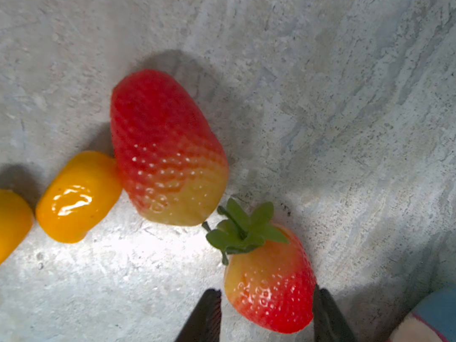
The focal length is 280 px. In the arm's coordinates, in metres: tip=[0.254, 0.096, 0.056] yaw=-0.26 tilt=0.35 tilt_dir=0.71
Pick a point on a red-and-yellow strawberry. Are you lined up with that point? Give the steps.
Red-and-yellow strawberry: pixel (170, 153)
Going straight down, the gripper lands at: (247, 255)
Error right in the picture ~ -0.028 m
Error up in the picture ~ 0.044 m
Picture right, in the arm's axes = (cos(yaw), sin(yaw)) = (cos(-0.26), sin(-0.26)) = (0.966, -0.257)
Picture up, in the arm's axes = (-sin(yaw), cos(yaw)) = (0.257, 0.966)
Move = error right * picture right + error up * picture up = -0.028 * (0.966, -0.257) + 0.044 * (0.257, 0.966) = (-0.016, 0.050) m
Target = tip + move = (0.254, 0.096) + (-0.016, 0.050) = (0.238, 0.146) m
Distance to move = sqrt((-0.016)**2 + 0.050**2) = 0.052 m
Lined up (within 0.02 m)? 0.052 >= 0.02, so no
